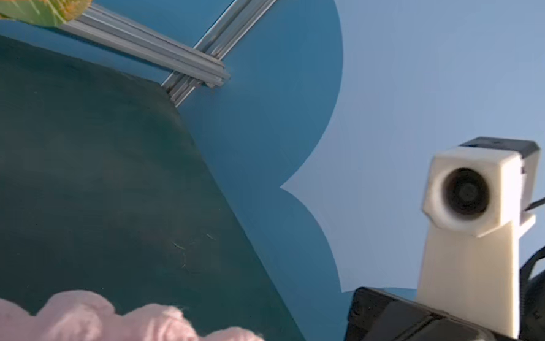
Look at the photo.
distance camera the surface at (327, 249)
about 70.4 cm
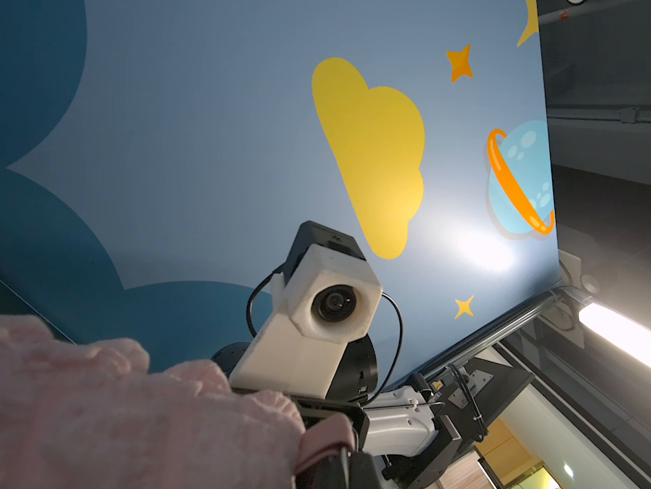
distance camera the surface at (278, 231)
about 59.8 cm
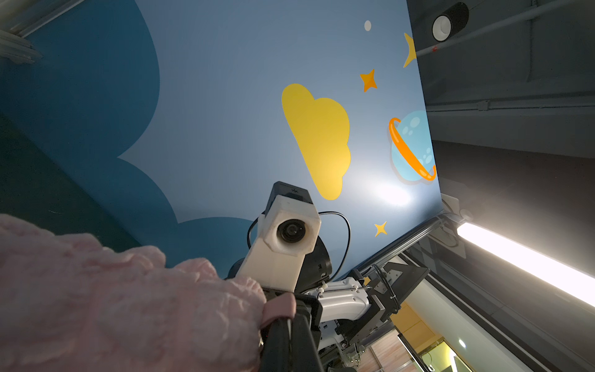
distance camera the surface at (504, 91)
about 173.8 cm
